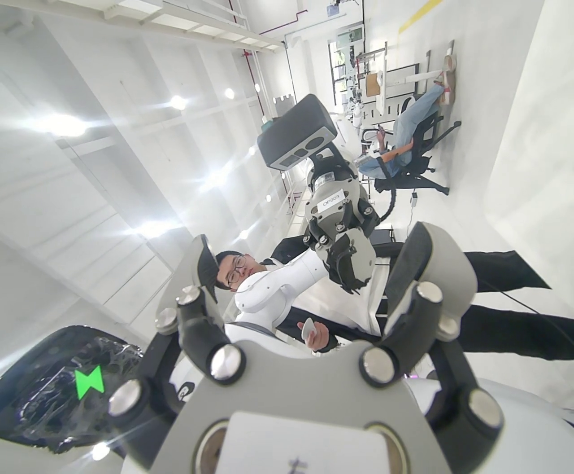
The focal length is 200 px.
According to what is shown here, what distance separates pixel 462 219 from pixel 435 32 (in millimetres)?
2192

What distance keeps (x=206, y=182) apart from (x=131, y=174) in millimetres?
1406

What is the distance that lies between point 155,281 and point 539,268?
5234 millimetres

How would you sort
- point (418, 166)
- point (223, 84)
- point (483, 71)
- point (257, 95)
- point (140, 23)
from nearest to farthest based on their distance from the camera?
point (483, 71) → point (418, 166) → point (140, 23) → point (223, 84) → point (257, 95)

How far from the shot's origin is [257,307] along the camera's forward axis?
0.48 m

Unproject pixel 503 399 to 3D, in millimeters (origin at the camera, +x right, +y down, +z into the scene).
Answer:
(292, 259, 289)

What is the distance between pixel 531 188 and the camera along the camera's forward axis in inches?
13.64

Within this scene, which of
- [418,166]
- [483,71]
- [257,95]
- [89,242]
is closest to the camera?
[483,71]

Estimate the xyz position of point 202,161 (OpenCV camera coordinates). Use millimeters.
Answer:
(-2470, -1453, 4827)

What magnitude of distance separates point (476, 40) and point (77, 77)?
17.828 feet

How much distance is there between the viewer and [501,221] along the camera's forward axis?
422 millimetres

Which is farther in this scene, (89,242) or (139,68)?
(139,68)

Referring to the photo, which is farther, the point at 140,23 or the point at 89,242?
the point at 140,23

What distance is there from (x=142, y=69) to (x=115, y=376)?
5.67 meters

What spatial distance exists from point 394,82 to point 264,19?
5.76 metres

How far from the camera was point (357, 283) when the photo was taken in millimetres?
182

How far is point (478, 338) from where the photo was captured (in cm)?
59.0

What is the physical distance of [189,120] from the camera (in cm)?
460.4

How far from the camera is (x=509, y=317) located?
60.9cm

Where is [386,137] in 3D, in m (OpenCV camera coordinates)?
(1.052, -1.070, 2.531)

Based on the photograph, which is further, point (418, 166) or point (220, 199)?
point (220, 199)

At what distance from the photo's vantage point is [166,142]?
13.818 ft

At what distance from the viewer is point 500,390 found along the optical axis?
30.9cm
